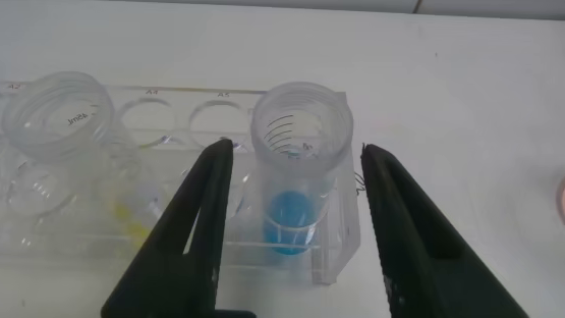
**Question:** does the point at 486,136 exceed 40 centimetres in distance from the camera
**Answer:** nope

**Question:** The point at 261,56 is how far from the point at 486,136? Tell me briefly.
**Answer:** 19.1 centimetres or so.

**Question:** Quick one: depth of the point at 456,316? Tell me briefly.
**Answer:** Maybe 7.2 centimetres.

